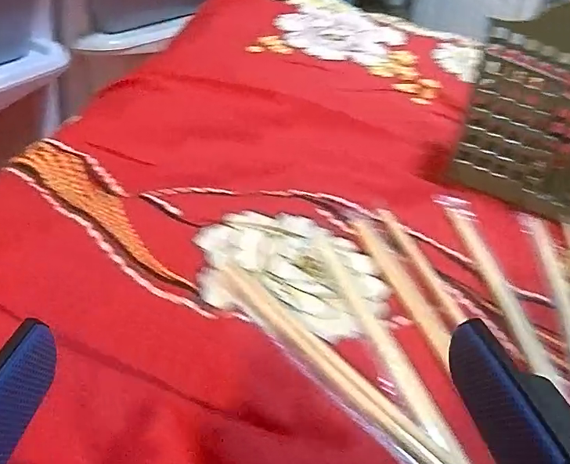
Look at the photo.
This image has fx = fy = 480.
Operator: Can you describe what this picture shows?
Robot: Several thin, pale sticks, some seemingly in clear wrappers, appear over a red cloth with floral designs, near a brown holder with a grid of openings, with a gripper's two dark blue fingers in the foreground.
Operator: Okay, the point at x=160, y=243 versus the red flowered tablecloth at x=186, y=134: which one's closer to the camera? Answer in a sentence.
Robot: I'd say the point at x=160, y=243.
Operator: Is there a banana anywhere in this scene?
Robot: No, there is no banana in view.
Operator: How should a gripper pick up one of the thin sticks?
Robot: Close gently around the middle of a single stick, keeping clear of the others and the cloth beneath.
